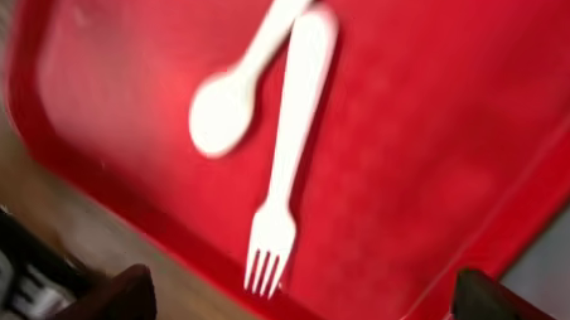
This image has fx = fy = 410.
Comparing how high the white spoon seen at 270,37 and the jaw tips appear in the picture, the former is higher.
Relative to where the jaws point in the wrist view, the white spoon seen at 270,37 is 1.2 in up.
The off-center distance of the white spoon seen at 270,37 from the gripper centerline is 0.7 in left.
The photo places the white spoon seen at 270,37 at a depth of 8.3 in.
